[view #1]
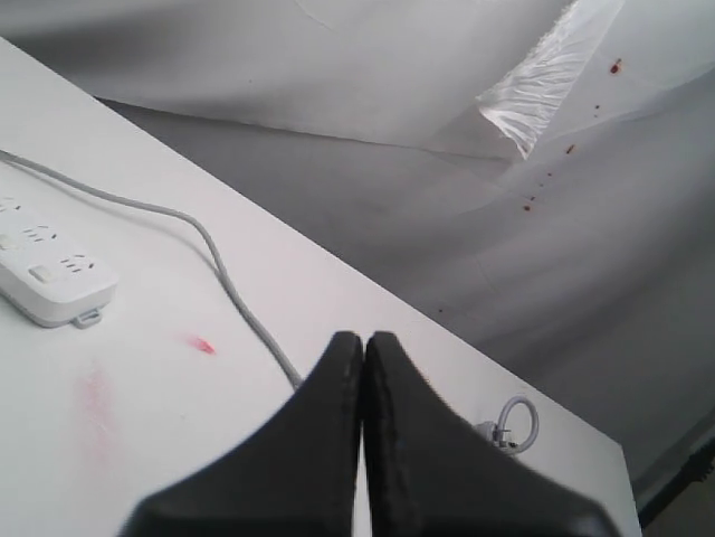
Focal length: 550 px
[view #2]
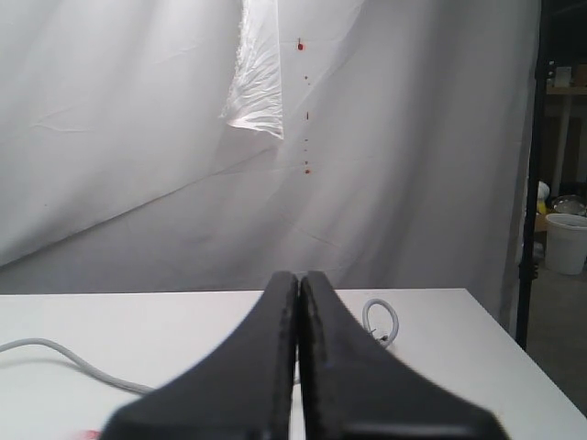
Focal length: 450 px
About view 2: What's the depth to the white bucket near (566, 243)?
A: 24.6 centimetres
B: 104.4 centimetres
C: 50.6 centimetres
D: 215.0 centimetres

D

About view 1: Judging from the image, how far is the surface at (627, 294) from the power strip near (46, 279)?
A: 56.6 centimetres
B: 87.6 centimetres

B

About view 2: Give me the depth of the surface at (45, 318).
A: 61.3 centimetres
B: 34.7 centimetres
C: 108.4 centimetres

A

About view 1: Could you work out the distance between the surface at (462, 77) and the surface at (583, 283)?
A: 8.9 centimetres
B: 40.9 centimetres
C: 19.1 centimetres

B

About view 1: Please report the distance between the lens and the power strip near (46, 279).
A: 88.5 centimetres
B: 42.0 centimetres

B

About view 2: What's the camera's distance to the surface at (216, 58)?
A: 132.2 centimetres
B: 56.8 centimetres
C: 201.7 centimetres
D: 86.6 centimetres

D

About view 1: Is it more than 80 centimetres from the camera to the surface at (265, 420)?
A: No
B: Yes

A

